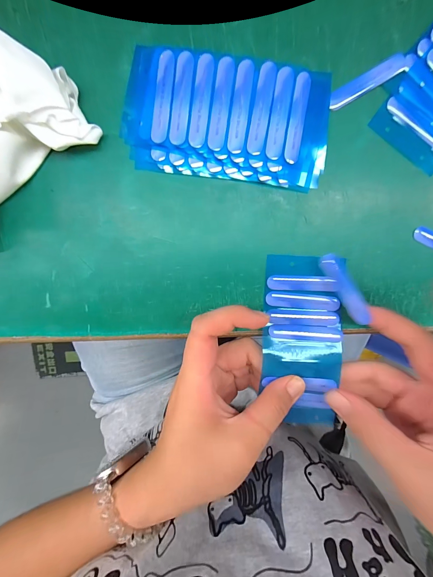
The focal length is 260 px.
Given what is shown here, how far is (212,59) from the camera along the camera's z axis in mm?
154

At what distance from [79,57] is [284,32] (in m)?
0.126

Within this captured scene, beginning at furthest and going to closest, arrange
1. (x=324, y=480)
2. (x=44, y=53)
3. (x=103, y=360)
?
(x=103, y=360), (x=324, y=480), (x=44, y=53)

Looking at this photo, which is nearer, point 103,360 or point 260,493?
point 260,493

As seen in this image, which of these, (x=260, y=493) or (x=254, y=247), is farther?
(x=260, y=493)

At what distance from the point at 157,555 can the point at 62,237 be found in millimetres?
212

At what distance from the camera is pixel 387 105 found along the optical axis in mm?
168

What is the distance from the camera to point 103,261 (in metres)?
0.179

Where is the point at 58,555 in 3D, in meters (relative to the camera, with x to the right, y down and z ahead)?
(-0.124, 0.211, 0.209)

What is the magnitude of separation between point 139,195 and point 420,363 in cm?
20.6

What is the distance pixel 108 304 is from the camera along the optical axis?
7.19 inches

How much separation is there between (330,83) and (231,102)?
0.066m

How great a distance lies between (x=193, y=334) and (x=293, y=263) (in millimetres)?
83

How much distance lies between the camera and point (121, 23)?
16.1cm

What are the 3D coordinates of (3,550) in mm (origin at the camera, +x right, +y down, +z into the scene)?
(-170, 210, 212)

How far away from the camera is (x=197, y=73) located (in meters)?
0.155

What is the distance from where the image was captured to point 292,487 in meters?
0.198

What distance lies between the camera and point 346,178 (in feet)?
0.571

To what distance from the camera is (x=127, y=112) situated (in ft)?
0.543

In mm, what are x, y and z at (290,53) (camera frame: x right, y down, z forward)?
(46, -146, 164)

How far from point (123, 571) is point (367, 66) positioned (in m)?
0.344

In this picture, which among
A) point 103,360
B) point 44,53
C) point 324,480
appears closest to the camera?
point 44,53

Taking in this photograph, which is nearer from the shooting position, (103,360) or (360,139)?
(360,139)
